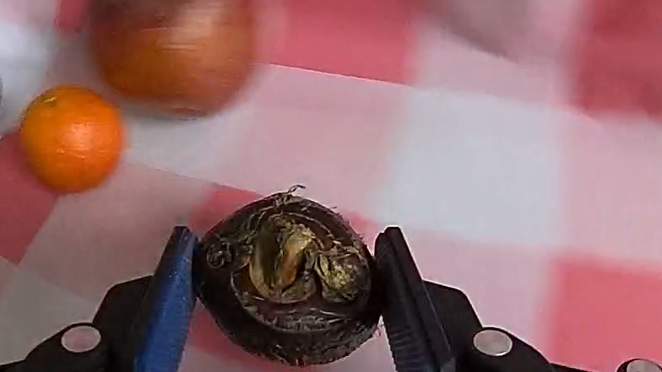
Which has the narrower real-world width, the larger reddish-brown fruit located at (172, 22) or the dark brown husked fruit located at (290, 283)?
dark brown husked fruit

Say whether the larger reddish-brown fruit located at (172, 22) appears up or down from the dark brown husked fruit located at (290, 283) in the image.
up

In camera-relative terms, what left/right, up/down and forward/back movement carries the dark brown husked fruit located at (290, 283) to the position of the orange located at (72, 136)? Give it in cm. Count left and down and forward as positive.
7.2, -2.6, 6.3

To reach the larger reddish-brown fruit located at (172, 22), which way would the dark brown husked fruit located at (290, 283) need to slide across the image, right or left?
left

hey, quick one: if someone slid the dark brown husked fruit located at (290, 283) over to the larger reddish-brown fruit located at (172, 22), would it be getting closer to the camera or farther from it?
farther

